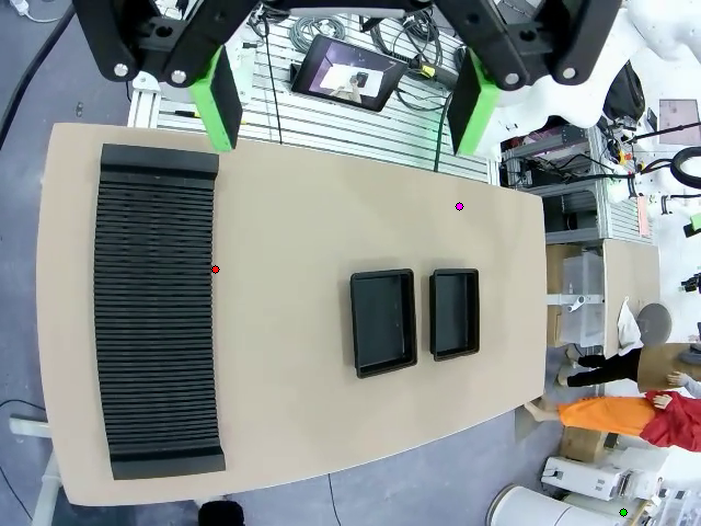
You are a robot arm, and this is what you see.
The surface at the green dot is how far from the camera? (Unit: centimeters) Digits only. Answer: 201.2
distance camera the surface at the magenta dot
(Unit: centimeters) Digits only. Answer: 87.6
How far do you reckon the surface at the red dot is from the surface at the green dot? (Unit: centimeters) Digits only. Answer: 338.8
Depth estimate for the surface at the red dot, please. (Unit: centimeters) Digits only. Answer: 58.5
